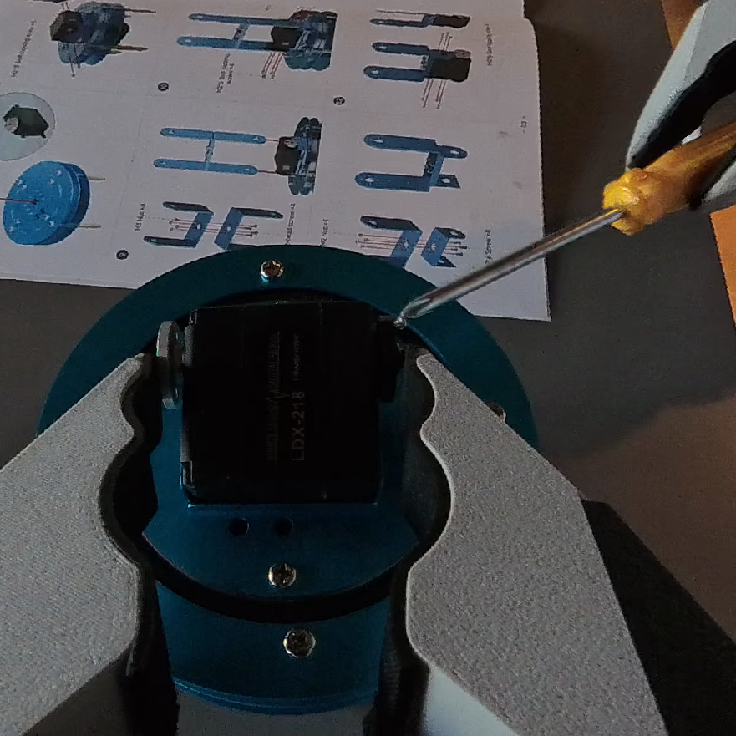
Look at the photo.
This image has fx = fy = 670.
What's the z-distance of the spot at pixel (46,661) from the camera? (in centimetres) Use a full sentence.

In camera coordinates, the spot at pixel (46,661) has a depth of 6.5 centimetres.

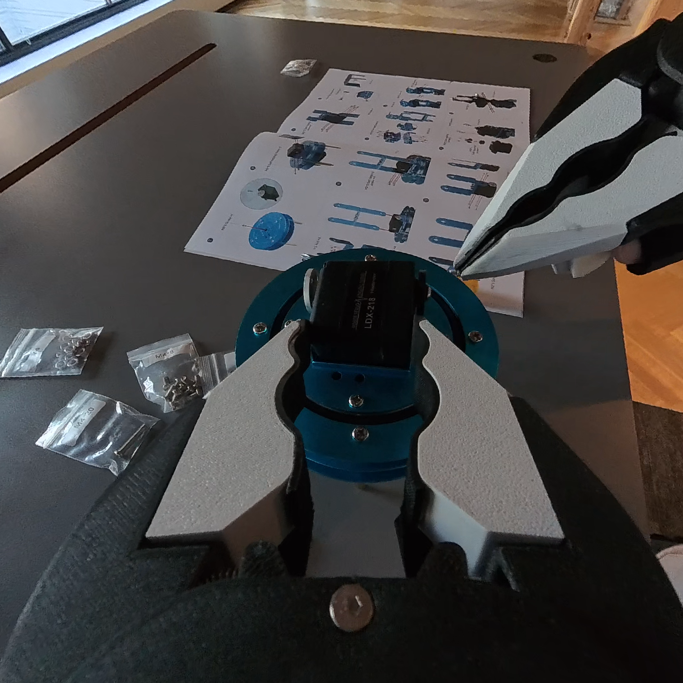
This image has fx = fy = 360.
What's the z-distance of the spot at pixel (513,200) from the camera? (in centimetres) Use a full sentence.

In camera coordinates, the spot at pixel (513,200) has a depth of 15.8 centimetres.

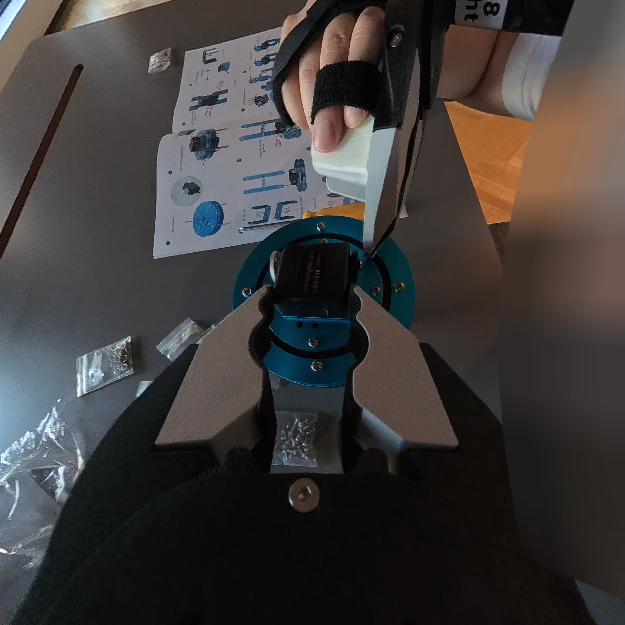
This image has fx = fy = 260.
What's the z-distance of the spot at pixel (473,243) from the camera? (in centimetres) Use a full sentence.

In camera coordinates, the spot at pixel (473,243) has a depth of 25.0 centimetres.

